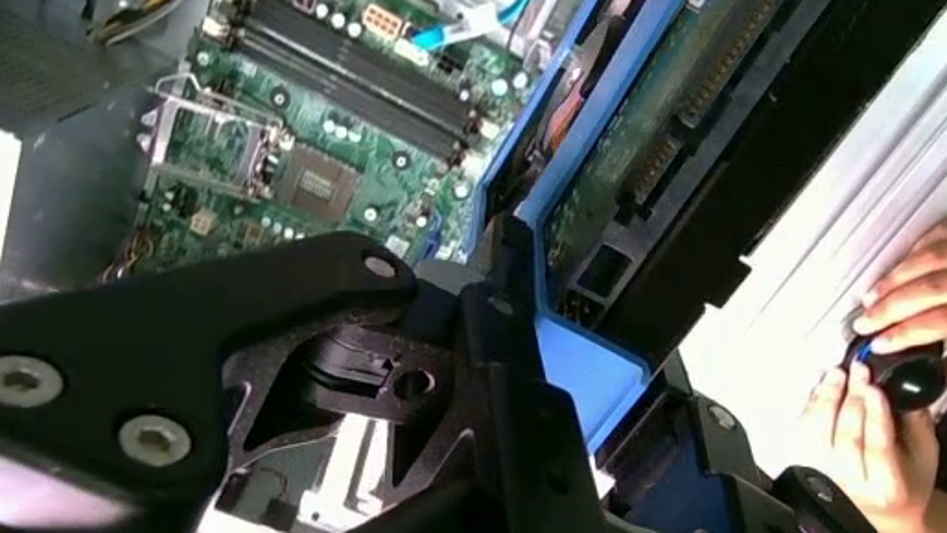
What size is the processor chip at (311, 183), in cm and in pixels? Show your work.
Physical size ≈ 4.0 cm
Opposite edges: (285, 170), (348, 201)
Apparent size = √((348 − 285)² + (201 − 170)²) = 70 px
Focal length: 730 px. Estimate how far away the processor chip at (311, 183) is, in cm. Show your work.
Depth = focal length × physical size / apparent size = 730 × 4.0 / 70 = 41.7 cm
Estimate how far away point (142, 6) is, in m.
0.37
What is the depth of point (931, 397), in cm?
47.5
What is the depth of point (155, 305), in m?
0.08
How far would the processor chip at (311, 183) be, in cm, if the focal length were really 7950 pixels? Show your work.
Depth = focal length × physical size / apparent size = 7950 × 4.0 / 70 = 454.3 cm
